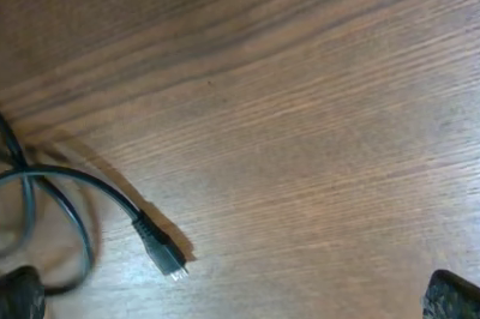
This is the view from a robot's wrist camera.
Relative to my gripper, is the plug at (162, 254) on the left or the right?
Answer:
Left, no doubt.
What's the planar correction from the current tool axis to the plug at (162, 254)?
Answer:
Move 42 mm to the left and 78 mm down.
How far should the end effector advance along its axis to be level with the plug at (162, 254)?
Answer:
Estimated 112 mm.
